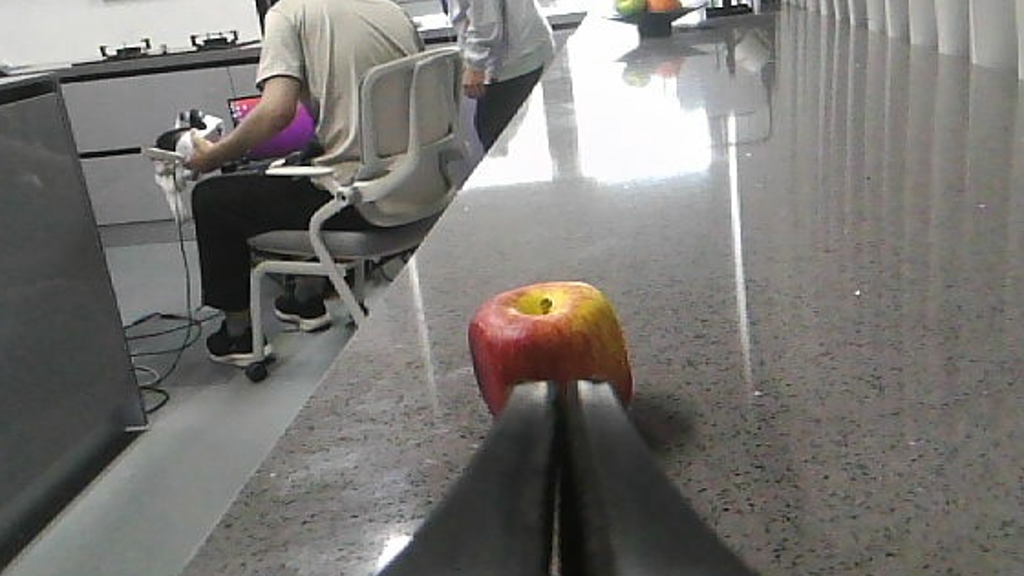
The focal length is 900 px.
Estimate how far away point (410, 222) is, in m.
2.451
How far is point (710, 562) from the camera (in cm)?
8.0
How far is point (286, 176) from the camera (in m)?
2.399
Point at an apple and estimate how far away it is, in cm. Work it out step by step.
Pixel: (545, 330)
Opposite edges: (471, 354), (623, 339)
Span in the image = sqrt((623 - 471)**2 + (354 - 339)**2) = 153 px
Physical span ~ 6.5 cm
Depth = focal length * physical span / span in the image = 900 * 6.5 / 153 = 38.2 cm
